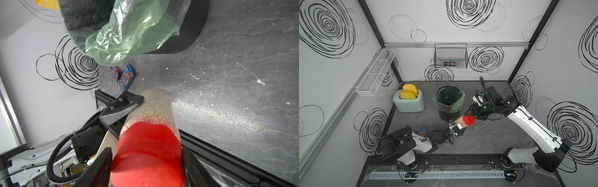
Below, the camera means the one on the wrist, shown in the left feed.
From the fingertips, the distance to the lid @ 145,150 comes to two centimetres.
